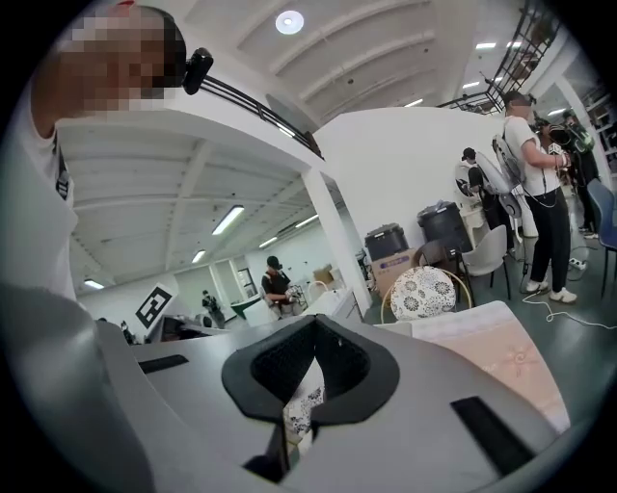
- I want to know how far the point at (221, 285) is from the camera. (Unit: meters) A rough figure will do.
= 4.5
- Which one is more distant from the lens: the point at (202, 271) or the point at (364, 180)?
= point at (202, 271)
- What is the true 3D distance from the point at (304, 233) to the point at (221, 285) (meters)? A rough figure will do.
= 3.6
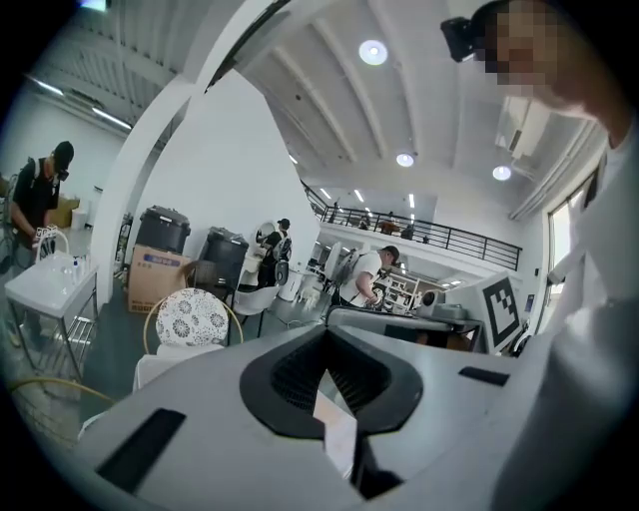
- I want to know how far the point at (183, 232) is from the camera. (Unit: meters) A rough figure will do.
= 1.3
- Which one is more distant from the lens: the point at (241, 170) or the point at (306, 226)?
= point at (306, 226)
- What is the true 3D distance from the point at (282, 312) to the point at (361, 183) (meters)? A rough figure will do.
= 6.3
